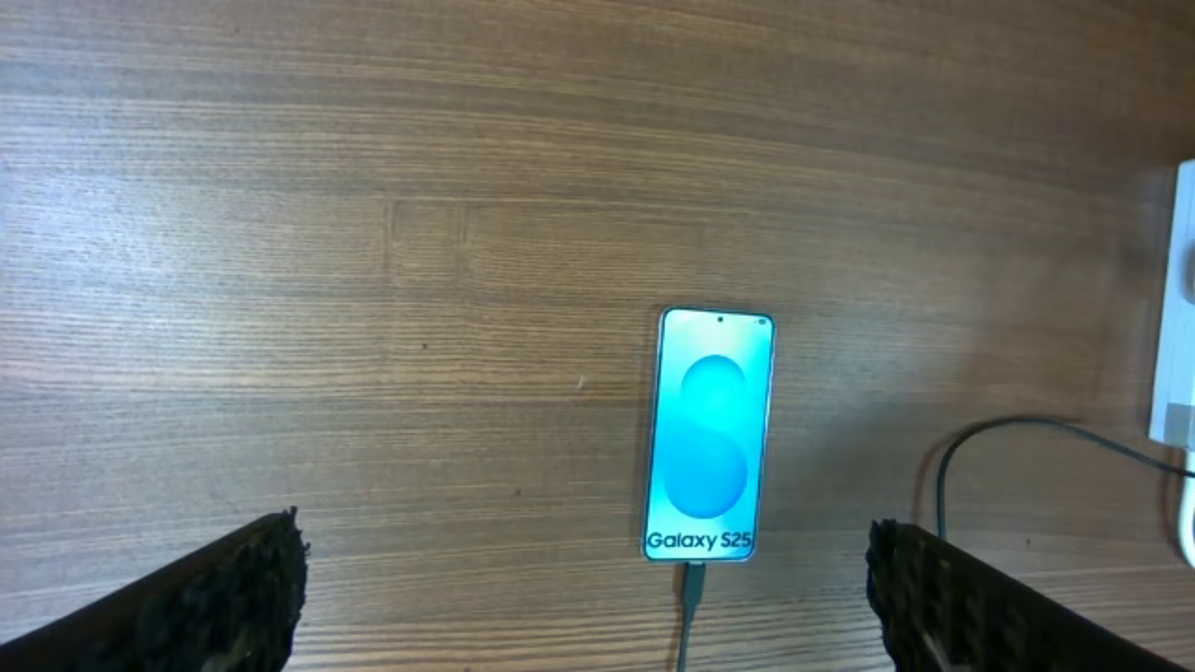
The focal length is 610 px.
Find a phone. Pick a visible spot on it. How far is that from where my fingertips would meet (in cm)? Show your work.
Where the fingertips would meet: at (592, 552), depth ≈ 9.5 cm
Phone: at (716, 357), depth ≈ 34.7 cm
Forward = object depth - fingertip depth = 34.7 - 9.5 = 25.2 cm
Right of the fingertips ≈ 6.8 cm
Down from the fingertips ≈ -2.3 cm
Total distance = √(forward² + right² + down²) = √(25.2² + 6.8² + (-2.3)²) = 26.2 cm
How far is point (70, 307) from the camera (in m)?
0.279
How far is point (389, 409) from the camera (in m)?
0.315
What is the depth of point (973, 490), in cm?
40.5
